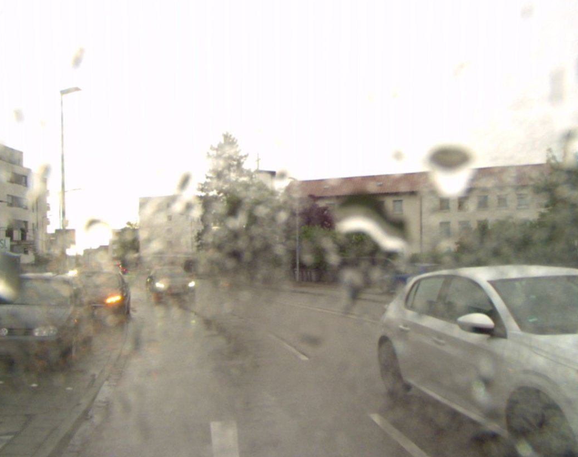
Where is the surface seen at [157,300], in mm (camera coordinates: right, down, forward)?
(-5617, 3132, 21051)

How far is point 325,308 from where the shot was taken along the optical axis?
17432 mm

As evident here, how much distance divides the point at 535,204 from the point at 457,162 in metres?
9.85

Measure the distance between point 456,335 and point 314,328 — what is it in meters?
8.64

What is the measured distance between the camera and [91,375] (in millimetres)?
7691

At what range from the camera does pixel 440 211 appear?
182ft

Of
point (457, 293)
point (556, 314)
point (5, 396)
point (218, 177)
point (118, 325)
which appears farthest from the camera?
point (218, 177)

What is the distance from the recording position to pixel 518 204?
53247 millimetres

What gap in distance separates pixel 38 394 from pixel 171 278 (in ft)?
51.5

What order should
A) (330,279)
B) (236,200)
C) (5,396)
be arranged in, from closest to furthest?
(5,396) < (330,279) < (236,200)

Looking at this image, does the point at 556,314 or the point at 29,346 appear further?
the point at 29,346

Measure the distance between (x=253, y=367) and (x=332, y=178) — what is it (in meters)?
56.6

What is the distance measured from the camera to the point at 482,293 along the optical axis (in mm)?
4461

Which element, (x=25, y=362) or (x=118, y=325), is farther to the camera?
(x=118, y=325)

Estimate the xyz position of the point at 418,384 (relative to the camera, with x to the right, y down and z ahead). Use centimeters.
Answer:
(127, 156, 493)

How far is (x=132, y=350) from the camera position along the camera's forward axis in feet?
32.5

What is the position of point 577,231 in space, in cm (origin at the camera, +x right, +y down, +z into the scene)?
(1876, 34, 3406)

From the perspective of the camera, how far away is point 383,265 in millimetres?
35651

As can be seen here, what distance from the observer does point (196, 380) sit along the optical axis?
7177 mm

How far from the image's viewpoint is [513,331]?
4.35 m

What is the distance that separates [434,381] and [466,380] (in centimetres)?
56

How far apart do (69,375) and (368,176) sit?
57.0 meters
